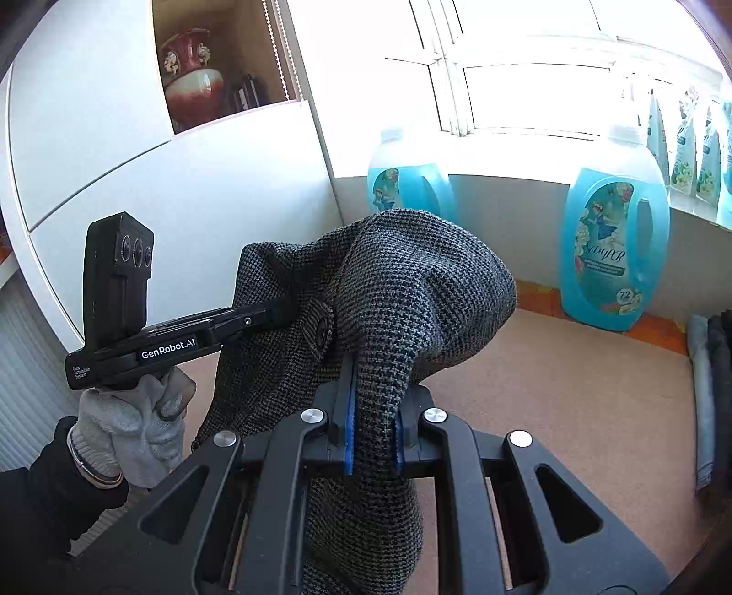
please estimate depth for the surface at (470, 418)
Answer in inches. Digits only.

10.0

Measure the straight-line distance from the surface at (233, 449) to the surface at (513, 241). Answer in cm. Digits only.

47.3

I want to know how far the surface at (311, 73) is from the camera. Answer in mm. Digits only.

472

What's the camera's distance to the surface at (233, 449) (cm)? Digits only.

6.1

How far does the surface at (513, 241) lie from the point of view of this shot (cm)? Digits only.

42.1

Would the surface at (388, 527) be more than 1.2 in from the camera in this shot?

yes

